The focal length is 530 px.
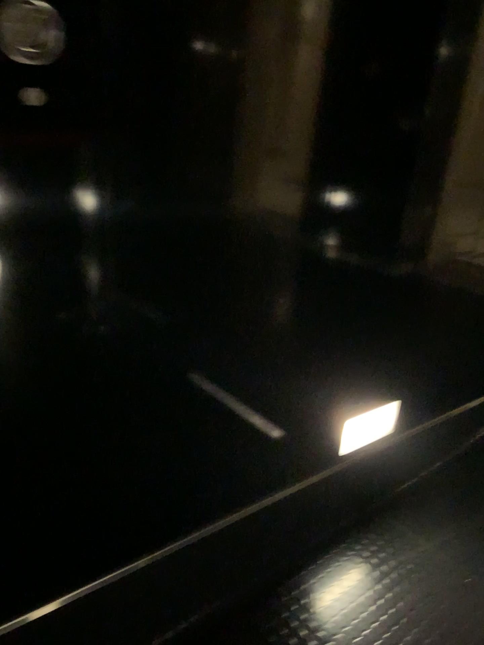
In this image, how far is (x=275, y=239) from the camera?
108 cm

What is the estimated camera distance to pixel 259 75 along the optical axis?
3.06 feet

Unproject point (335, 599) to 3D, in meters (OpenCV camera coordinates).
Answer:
(0.25, 0.75, 1.40)

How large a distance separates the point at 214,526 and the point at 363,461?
612 millimetres

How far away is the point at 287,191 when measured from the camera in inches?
41.7

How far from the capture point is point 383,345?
1.52m

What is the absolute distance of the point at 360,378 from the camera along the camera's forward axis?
4.93ft

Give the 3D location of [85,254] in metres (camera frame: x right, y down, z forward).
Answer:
(-0.24, -0.09, 0.82)

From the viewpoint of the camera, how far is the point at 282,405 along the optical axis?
4.27 ft

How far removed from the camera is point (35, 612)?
100 centimetres

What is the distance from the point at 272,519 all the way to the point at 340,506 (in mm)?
320

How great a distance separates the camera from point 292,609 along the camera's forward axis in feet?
4.46

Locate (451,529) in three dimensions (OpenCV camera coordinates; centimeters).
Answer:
(66, 68, 168)

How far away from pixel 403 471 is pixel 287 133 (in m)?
1.35

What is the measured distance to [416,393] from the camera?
5.81 ft

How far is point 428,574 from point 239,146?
129 cm

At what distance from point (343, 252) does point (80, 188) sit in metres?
0.67
